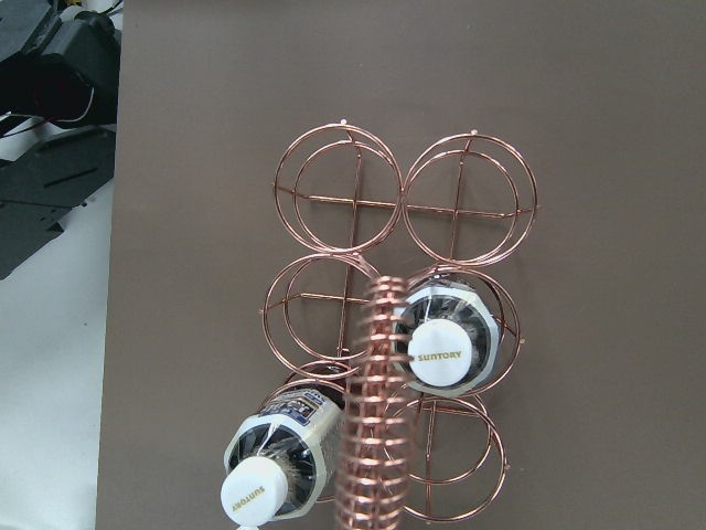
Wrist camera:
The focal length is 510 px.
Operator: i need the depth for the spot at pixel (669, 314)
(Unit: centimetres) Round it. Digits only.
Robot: 43
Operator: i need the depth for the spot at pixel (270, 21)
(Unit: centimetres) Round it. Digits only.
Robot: 46
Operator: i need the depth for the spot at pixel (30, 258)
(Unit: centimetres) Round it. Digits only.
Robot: 60
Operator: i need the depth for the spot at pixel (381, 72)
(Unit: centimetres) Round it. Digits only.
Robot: 45
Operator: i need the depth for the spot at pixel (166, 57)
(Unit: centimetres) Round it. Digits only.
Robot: 47
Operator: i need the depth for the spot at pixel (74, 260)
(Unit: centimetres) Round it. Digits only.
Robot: 59
